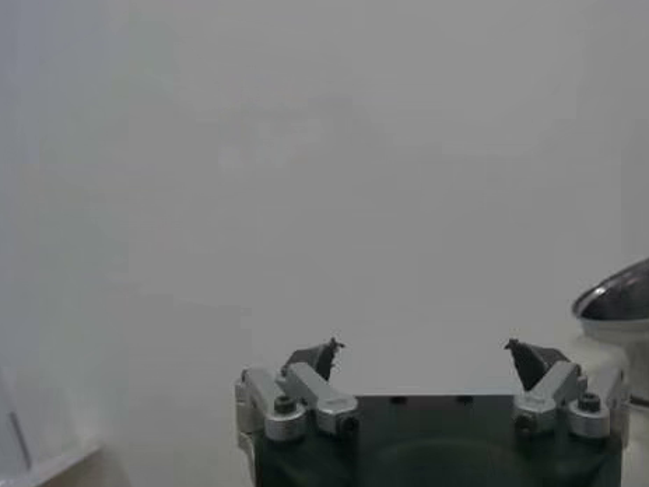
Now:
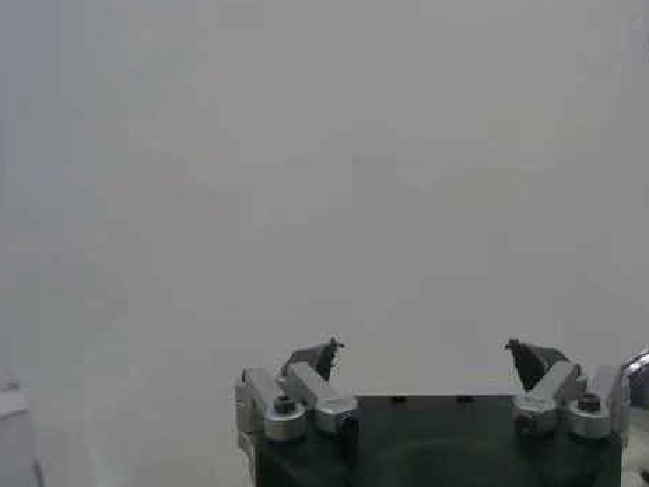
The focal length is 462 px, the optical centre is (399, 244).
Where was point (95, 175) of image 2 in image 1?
[48, 118]
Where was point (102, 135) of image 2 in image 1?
[51, 74]
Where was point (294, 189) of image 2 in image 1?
[260, 130]
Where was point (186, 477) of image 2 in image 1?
[166, 421]
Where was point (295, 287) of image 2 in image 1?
[266, 230]
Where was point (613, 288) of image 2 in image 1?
[580, 224]
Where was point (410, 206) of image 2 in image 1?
[380, 145]
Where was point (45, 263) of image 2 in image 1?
[1, 213]
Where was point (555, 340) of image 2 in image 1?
[525, 276]
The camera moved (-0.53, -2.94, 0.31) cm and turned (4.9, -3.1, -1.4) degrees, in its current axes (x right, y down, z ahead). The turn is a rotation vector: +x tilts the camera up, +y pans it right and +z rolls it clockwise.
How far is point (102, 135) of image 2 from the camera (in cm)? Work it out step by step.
In image 1: (51, 74)
Lens distortion: small
Corrected for the turn = (51, 74) rotated by (-4.9, 3.1, 1.4) degrees = (101, 115)
Parallax in y = 115 - 135 = -20 px
Pixels from centre = 115 - 244 = -129 px
Depth = (focal length · move down - pixels from centre · move ahead) / parallax = (462 · (-2.94) - (-129) · 0.31) / (-20) = (-1358.28 - (-39.99)) / (-20) = -1318.29 / (-20) = 65.9 cm
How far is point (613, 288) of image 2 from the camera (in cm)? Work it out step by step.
In image 1: (580, 224)
Lens distortion: small
Corrected for the turn = (580, 224) rotated by (-4.9, 3.1, 1.4) degrees = (610, 268)
Parallax in y = 268 - 288 = -20 px
Pixels from centre = 268 - 244 = 24 px
Depth = (focal length · move down - pixels from centre · move ahead) / parallax = (462 · (-2.94) - 24 · 0.31) / (-20) = (-1358.28 - 7.44) / (-20) = -1365.72 / (-20) = 68.3 cm
